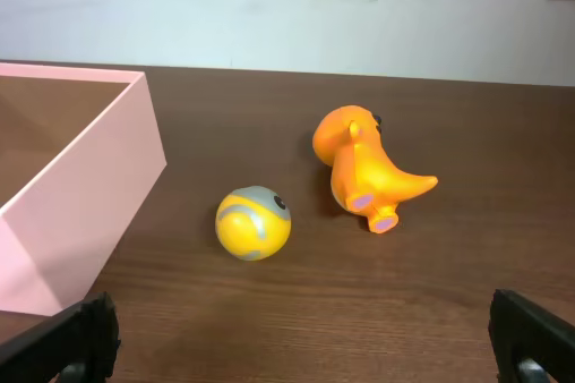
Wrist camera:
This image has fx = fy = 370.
<question>Tell me the coordinates of the orange dinosaur in the camera's frame of reference, where the axes are x right, y down, z forward, in centimeters.</question>
<answer>[6.5, 0.6, 30.7]</answer>
<question>What is the 3D position of the yellow ball relative to the camera, given as x, y, z in centimeters with axes x right, y down, z forward?</question>
<answer>[-3.0, 2.7, 27.9]</answer>
